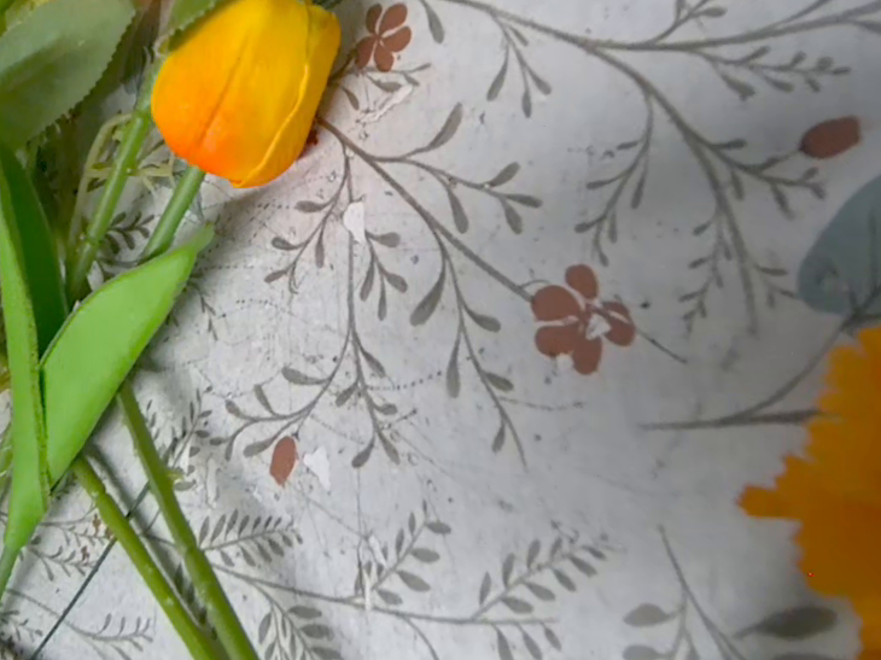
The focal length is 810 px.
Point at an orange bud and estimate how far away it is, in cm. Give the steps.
Pixel: (245, 74)
Edge pixels: (171, 53), (315, 112)
Size in pixels = sqrt((315 - 171)^2 + (112 - 53)^2) = 156 px
True size: about 3.2 cm
Depth = focal length * true size / size in pixels = 810 * 3.2 / 156 = 16.6 cm
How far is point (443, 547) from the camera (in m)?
0.165
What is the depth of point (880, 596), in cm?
10.4
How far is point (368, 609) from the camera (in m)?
0.175
